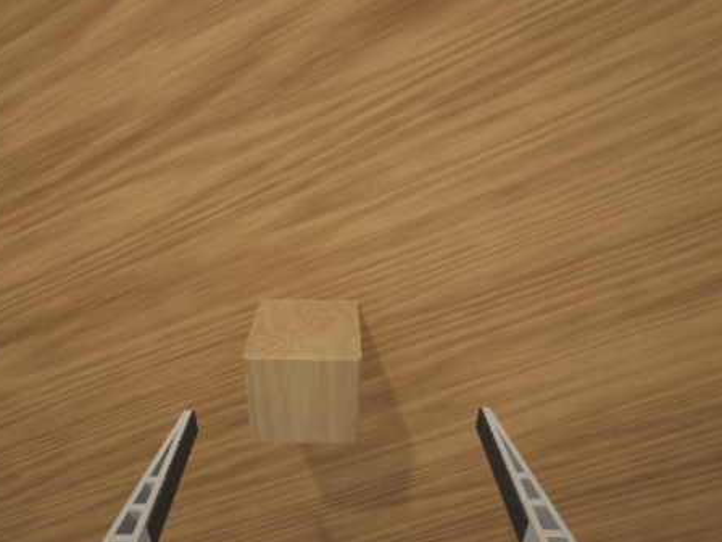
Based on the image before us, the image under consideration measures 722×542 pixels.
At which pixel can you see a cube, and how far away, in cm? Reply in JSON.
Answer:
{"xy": [303, 371], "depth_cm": 16.9}

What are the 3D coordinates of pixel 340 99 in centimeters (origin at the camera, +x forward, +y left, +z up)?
(17.0, 0.8, 6.7)

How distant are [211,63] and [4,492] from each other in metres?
0.289

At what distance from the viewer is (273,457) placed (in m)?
0.254

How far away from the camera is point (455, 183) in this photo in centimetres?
18.7

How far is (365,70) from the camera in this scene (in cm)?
16.6

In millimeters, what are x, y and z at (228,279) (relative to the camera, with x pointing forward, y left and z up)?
(202, 63, -4)

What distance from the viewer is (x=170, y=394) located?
23.0cm

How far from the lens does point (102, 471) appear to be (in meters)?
0.253

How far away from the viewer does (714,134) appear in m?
0.184

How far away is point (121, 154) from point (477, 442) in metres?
0.236

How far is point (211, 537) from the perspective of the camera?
0.284m

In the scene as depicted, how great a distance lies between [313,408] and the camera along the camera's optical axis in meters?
0.178
